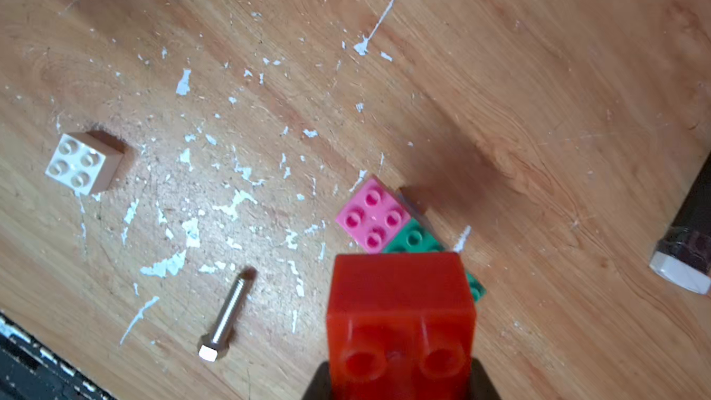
- Which is closer to where the photo was taken from, the grey metal bolt at x=215, y=340 or the pink brick at x=373, y=216?
- the pink brick
- How much jaw opening does the pink brick at x=373, y=216 require?
- about 0.032 m
